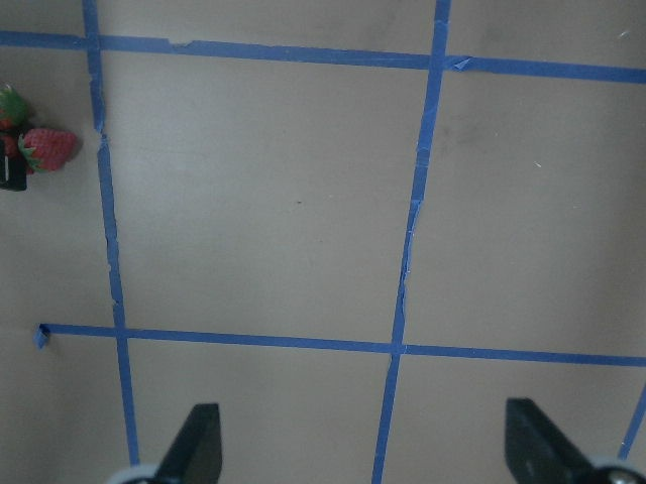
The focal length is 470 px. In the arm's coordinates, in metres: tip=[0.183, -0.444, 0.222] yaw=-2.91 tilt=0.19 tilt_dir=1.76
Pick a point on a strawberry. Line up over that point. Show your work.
Strawberry: at (45, 148)
Where the gripper would land: (343, 232)
Error right in the image: about -0.215 m
Error up in the image: about 0.073 m
Image right, in the arm's axes = (cos(yaw), sin(yaw)) = (cos(-2.91), sin(-2.91)) = (-0.973, -0.230)
Image up, in the arm's axes = (-sin(yaw), cos(yaw)) = (0.230, -0.973)
Move = error right * image right + error up * image up = -0.215 * (-0.973, -0.230) + 0.073 * (0.230, -0.973) = (0.226, -0.022) m
New position = tip + move = (0.183, -0.444) + (0.226, -0.022) = (0.409, -0.466) m
Length of the move = sqrt(0.226^2 + (-0.022)^2) = 0.227 m
Lined up to begin with (within 0.02 m)? 0.227 >= 0.02, so no
